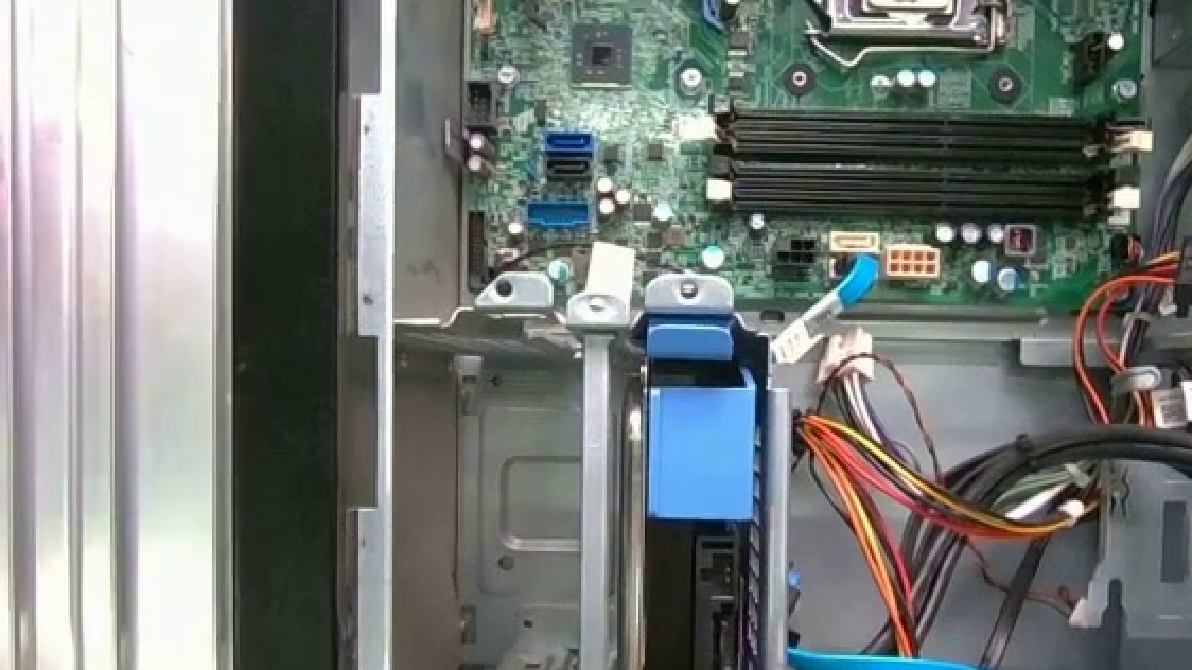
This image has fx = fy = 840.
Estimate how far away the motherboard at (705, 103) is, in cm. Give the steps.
Physical span: about 24.6 cm
Edges: (467, 103), (1140, 103)
Apparent span = 1140 - 467 = 673 px
Distance = focal length * physical span / apparent span = 840 * 24.6 / 673 = 30.7 cm
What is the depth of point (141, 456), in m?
0.327
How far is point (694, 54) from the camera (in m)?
0.306
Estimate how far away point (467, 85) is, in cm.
30.0
